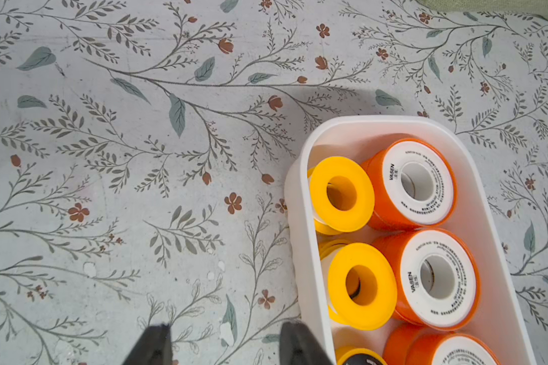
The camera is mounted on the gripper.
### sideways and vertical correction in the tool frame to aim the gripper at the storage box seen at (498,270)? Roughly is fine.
In the end effector's frame, pointing the fingers straight at the storage box seen at (498,270) calls for a shift of 21 cm right and 11 cm down.

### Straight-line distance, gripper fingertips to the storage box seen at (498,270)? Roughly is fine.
The storage box seen at (498,270) is 27 cm away.

